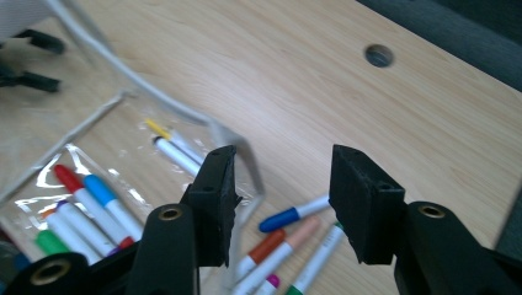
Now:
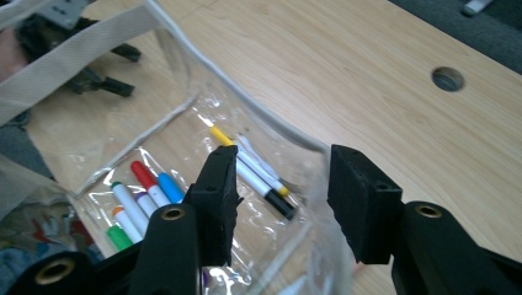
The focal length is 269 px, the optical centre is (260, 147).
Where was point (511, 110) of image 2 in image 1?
[434, 81]
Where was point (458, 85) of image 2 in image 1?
[389, 61]
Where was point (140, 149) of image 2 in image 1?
[71, 147]
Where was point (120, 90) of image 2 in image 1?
[43, 85]
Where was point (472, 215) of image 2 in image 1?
[402, 181]
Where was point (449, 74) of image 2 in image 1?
[381, 51]
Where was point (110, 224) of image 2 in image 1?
[40, 232]
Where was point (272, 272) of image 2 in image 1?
hidden
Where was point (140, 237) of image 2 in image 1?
[74, 239]
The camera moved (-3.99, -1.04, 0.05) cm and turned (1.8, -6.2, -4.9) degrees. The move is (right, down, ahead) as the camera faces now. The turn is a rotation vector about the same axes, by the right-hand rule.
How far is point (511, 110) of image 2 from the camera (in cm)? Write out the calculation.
Same point in image 1: (434, 81)
Lens distortion: small
Without the rotation = (434, 81) rotated by (-1.8, 6.2, 4.9) degrees = (482, 102)
Disparity in x = 482 - 511 = -29 px
Pixels from centre = 482 - 260 = 222 px
Depth = (focal length * move right - pixels from centre * move ahead) / disparity = (269 * (-3.99) - 222 * 0.05) / (-29) = (-1073.31 - 11.1) / (-29) = -1084.41 / (-29) = 37.4 cm
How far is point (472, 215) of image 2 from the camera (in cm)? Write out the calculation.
Same point in image 1: (402, 181)
Lens distortion: small
Without the rotation = (402, 181) rotated by (-1.8, 6.2, 4.9) degrees = (438, 206)
Disparity in x = 438 - 472 = -34 px
Pixels from centre = 438 - 260 = 178 px
Depth = (focal length * move right - pixels from centre * move ahead) / disparity = (269 * (-3.99) - 178 * 0.05) / (-34) = (-1073.31 - 8.9) / (-34) = -1082.21 / (-34) = 31.8 cm
